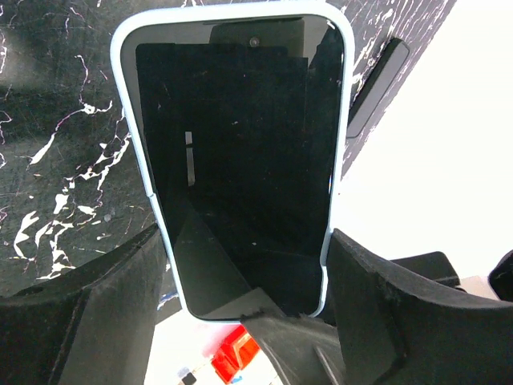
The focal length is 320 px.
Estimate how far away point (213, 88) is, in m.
0.104
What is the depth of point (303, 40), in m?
0.092
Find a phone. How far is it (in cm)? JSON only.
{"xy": [236, 91], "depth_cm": 10.4}
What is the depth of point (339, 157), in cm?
11.3
